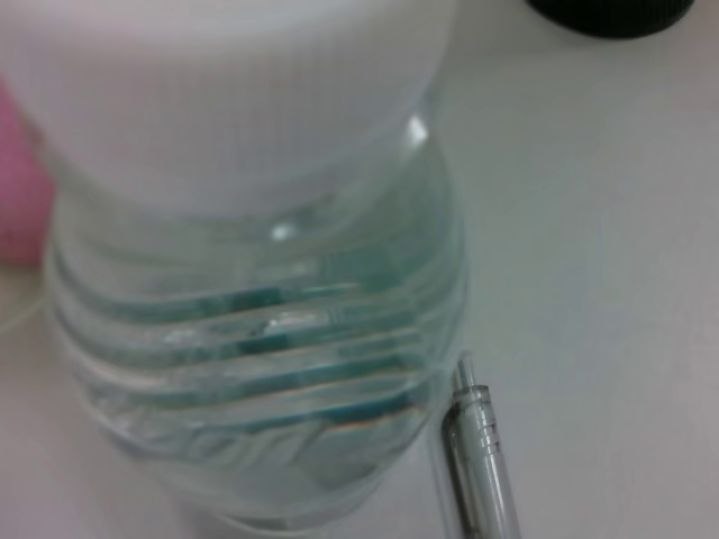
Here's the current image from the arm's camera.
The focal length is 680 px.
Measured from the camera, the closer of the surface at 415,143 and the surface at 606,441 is the surface at 606,441.
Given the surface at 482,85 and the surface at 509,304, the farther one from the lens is the surface at 482,85.
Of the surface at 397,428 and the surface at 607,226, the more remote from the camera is the surface at 607,226.
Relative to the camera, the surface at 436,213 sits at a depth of 23.7 cm.
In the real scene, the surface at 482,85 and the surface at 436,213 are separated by 5.8 cm, point to point.
